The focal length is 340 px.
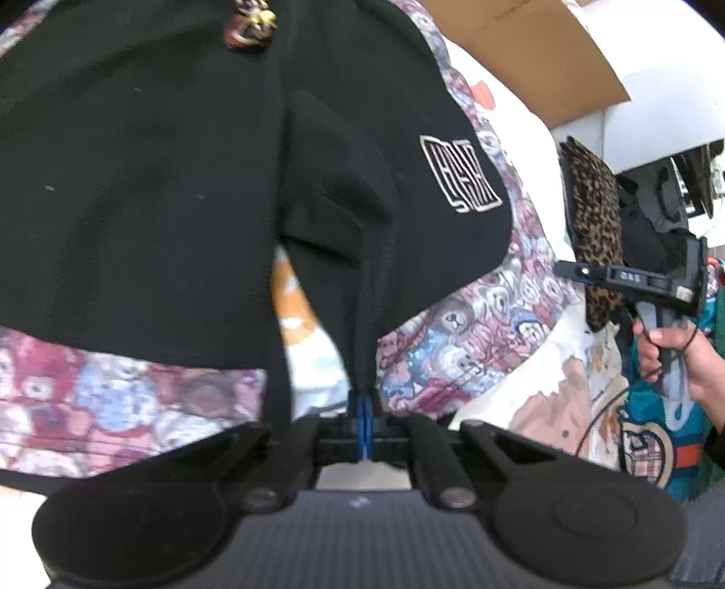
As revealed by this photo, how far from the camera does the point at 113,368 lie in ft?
0.393

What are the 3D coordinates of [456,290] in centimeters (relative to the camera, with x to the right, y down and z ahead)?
(7.3, -2.2, 24.9)

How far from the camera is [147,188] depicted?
0.135 metres

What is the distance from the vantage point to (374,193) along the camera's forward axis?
0.183 metres

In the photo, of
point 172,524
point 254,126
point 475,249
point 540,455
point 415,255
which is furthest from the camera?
point 475,249

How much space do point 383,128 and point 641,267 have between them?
669 mm

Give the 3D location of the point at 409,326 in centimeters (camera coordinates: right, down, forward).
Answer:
(3.1, 0.4, 21.9)

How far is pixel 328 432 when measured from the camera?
0.304ft

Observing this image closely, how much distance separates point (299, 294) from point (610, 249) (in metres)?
0.494

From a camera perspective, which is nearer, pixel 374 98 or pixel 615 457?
pixel 374 98

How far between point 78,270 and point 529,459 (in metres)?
0.191

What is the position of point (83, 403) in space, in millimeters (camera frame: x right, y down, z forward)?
(-128, 38, 110)

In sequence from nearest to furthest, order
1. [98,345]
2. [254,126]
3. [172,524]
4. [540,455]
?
[172,524]
[540,455]
[98,345]
[254,126]

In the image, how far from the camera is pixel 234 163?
0.157 metres

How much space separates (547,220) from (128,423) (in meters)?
0.515

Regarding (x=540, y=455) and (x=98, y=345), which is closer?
(x=540, y=455)

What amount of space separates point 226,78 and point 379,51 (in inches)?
7.45

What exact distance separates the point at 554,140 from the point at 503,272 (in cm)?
43.5

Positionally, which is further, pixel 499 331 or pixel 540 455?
pixel 499 331

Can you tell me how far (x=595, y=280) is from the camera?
28.1 cm

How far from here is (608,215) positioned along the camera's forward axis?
0.411m

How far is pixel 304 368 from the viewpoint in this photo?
17.8 centimetres

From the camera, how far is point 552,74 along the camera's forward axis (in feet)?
1.179
